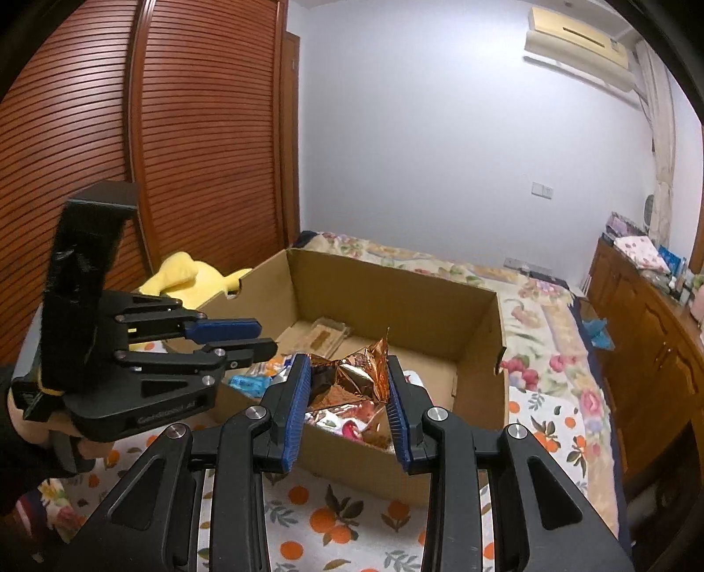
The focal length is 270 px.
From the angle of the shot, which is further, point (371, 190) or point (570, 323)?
point (371, 190)

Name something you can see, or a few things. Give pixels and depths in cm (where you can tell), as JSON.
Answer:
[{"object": "clear-wrapped bar", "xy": [326, 337]}, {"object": "crumpled copper foil packet", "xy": [352, 383], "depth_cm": 11.4}, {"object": "yellow plush toy", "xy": [185, 282], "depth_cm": 64.5}, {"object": "slatted wardrobe door", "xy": [198, 132], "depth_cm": 72.2}, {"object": "open cardboard box", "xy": [396, 304], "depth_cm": 36.5}]

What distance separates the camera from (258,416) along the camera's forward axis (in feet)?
0.247

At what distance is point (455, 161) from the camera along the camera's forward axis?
165.9 centimetres

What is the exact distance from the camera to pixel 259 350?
0.180 meters

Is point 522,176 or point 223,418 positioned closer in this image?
point 223,418

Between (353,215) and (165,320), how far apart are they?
2.166 meters

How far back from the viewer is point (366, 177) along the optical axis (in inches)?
78.72

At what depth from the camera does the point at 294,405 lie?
0.278ft

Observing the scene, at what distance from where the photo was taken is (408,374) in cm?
33.3

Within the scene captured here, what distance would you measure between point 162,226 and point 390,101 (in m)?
1.754

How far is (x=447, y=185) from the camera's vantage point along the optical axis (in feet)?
5.804

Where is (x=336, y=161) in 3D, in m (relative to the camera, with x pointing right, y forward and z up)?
(-0.070, 2.034, 1.062)

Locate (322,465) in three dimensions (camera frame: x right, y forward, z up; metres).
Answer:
(-0.019, 0.197, -0.150)

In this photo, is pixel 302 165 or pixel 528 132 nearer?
pixel 528 132

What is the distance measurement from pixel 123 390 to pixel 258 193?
117.0cm

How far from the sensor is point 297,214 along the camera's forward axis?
2.246 m

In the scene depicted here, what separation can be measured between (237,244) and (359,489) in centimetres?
106.3
